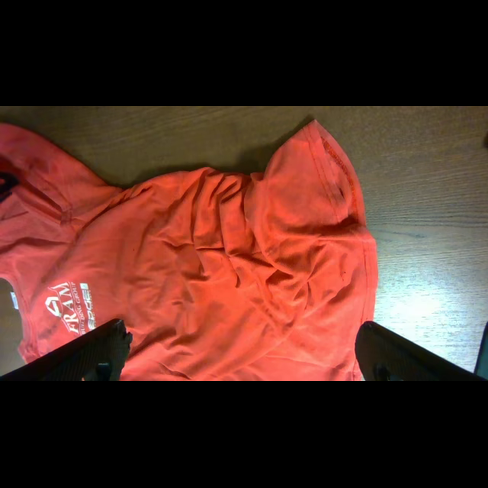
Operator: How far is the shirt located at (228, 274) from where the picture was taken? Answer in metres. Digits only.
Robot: 0.322
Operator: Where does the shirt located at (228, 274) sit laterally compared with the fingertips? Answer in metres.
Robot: 0.019 left
